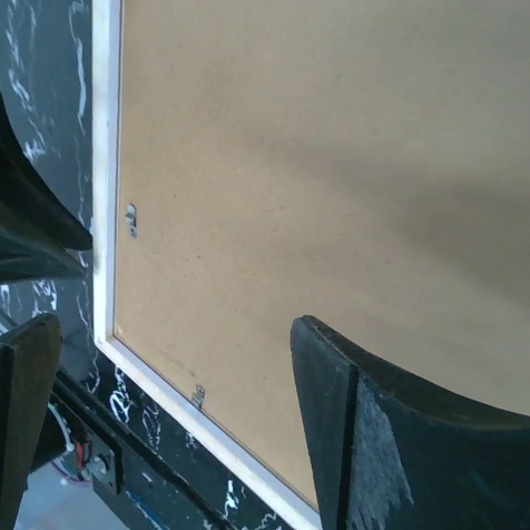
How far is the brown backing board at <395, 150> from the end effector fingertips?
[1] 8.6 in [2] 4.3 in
[2] 4.3 in
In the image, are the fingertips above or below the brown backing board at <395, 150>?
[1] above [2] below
[2] below
